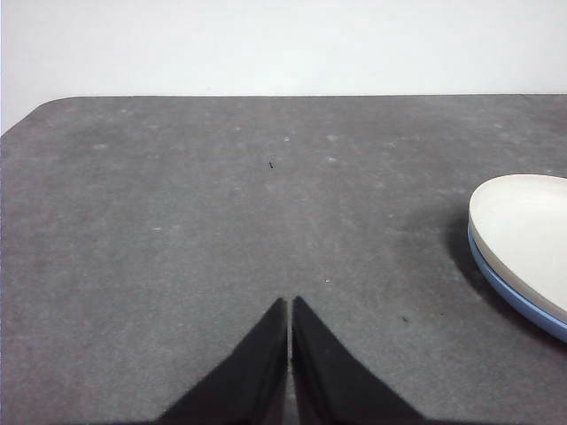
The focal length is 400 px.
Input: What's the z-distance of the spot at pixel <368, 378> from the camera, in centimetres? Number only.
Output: 7.8
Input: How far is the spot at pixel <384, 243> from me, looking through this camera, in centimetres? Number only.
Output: 36.0
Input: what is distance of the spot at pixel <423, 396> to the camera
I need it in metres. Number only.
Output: 0.236
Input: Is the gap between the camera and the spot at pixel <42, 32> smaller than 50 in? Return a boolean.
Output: True
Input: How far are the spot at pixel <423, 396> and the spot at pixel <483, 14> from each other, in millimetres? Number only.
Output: 671
